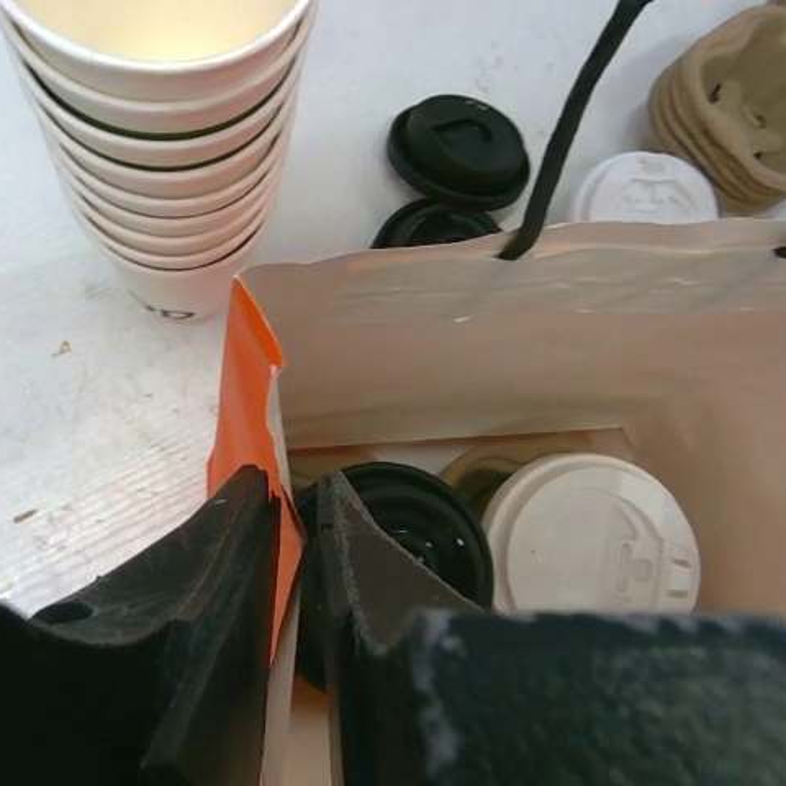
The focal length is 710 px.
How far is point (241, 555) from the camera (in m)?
0.098
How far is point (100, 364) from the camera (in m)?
0.392
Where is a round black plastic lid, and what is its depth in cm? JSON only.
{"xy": [457, 156], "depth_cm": 39.9}
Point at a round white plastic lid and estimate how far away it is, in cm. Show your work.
Location: (593, 541)
Edge pixels: (487, 533), (693, 533)
Size in the image = 693 - 487 = 206 px
Physical size ~ 8.4 cm
Distance from the camera = focal length * physical size / size in the image = 710 * 8.4 / 206 = 29.0 cm
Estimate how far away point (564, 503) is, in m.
0.283
